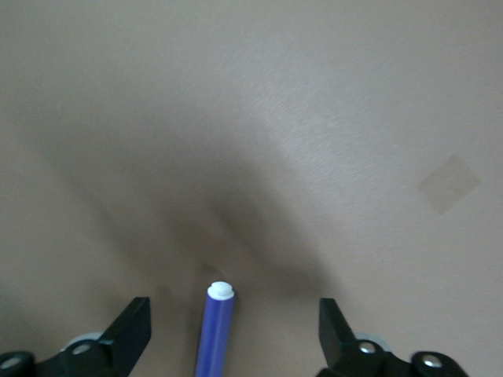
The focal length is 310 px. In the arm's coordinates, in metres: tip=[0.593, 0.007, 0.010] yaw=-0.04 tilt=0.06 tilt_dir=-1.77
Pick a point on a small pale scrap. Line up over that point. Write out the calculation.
Small pale scrap: at (451, 182)
Spot straight below the gripper: (236, 296)
Error right in the image ≈ 0.124 m
Error up in the image ≈ 0.064 m
Image right, in the arm's axes = (cos(yaw), sin(yaw)) = (cos(-0.04), sin(-0.04)) = (0.999, -0.040)
Image up, in the arm's axes = (-sin(yaw), cos(yaw)) = (0.040, 0.999)
Move = error right × image right + error up × image up = 0.124 × (0.999, -0.040) + 0.064 × (0.040, 0.999) = (0.126, 0.059) m
Goal = tip + move = (0.593, 0.007) + (0.126, 0.059) = (0.719, 0.066) m
Distance to move = √(0.126² + 0.059²) = 0.139 m
Lined up already (within 0.02 m)? 0.139 ≥ 0.02, so no
